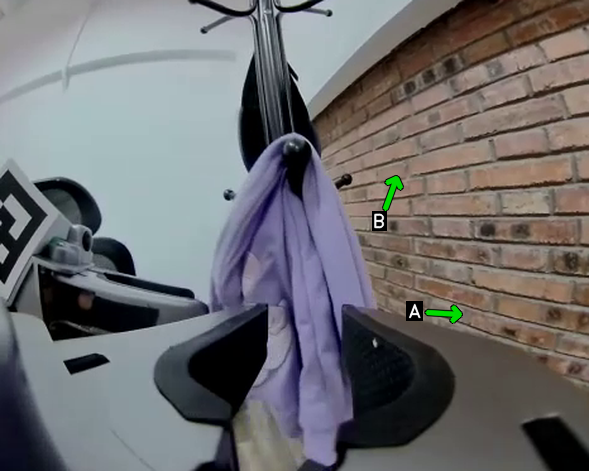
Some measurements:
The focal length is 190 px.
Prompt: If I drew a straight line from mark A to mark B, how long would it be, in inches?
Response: 17

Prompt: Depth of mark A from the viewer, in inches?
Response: 16

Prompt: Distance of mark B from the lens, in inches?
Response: 21

